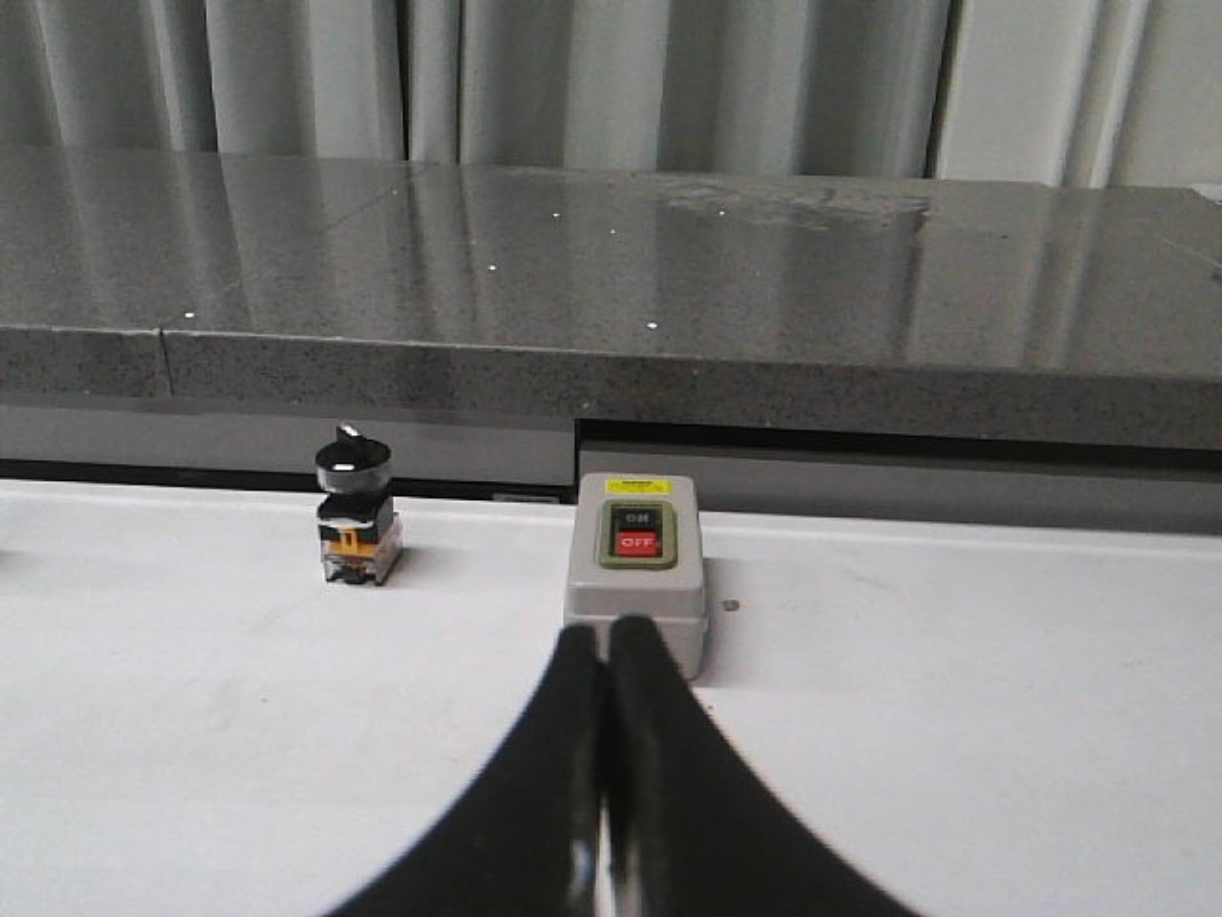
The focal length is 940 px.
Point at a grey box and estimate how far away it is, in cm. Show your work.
Pixel: (634, 591)
Edge pixels: (568, 570), (705, 580)
Apparent size = sqrt((705 - 568)^2 + (580 - 570)^2) = 137 px
Real size: about 5.7 cm
Depth = focal length * real size / apparent size = 940 * 5.7 / 137 = 39.1 cm
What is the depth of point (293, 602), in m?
0.45
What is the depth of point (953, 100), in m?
1.02
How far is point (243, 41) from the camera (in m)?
1.02
